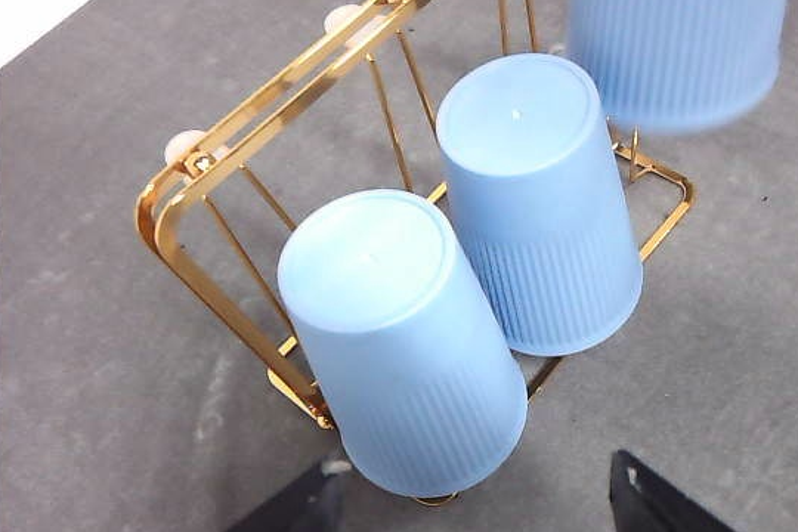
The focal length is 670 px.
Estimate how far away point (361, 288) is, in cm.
20.2
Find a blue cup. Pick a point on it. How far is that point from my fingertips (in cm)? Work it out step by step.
Where the fingertips would meet: at (481, 475), depth ≈ 12.3 cm
Blue cup: at (534, 183), depth ≈ 22.0 cm
Ahead = object depth - fingertip depth = 22.0 - 12.3 = 9.7 cm
Right of the fingertips ≈ 1.8 cm
Down from the fingertips ≈ -7.2 cm
Distance = √(ahead² + right² + down²) = √(9.7² + 1.8² + (-7.2)²) = 12.2 cm
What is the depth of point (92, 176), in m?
0.465
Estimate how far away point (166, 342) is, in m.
0.387
